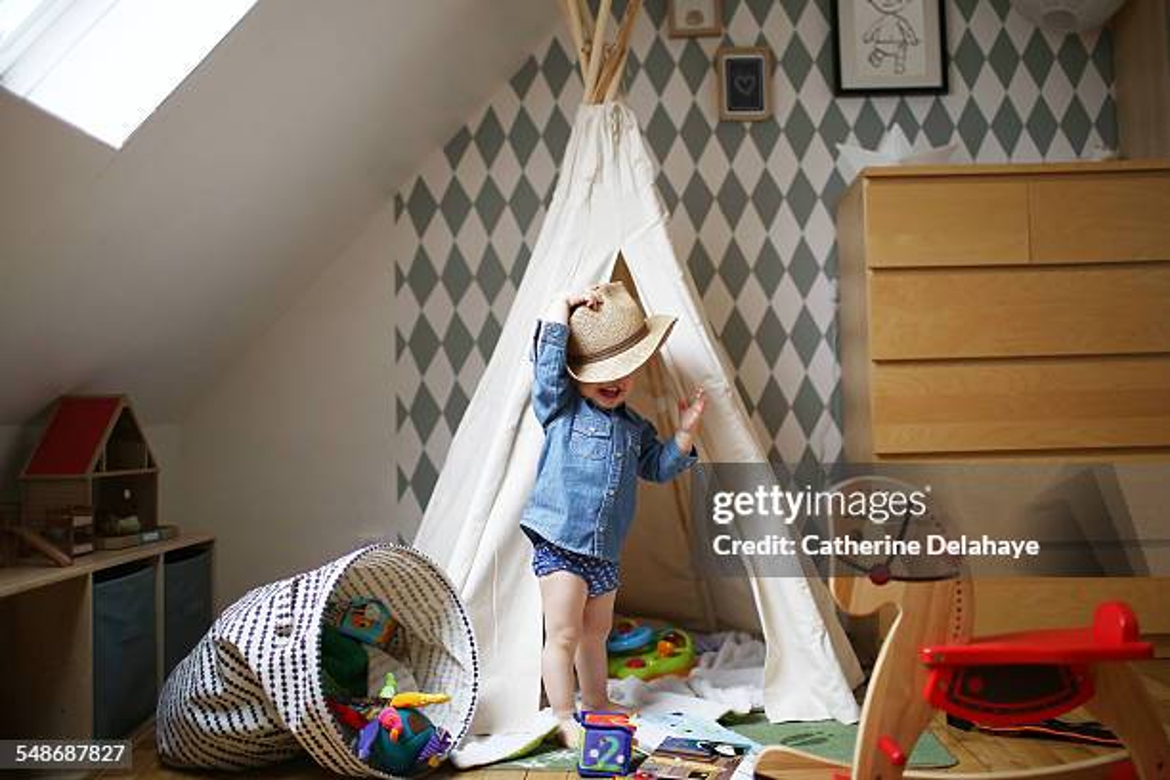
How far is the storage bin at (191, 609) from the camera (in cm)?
279.7
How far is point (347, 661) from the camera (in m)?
2.430
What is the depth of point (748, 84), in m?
3.551
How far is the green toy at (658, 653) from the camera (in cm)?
290.4
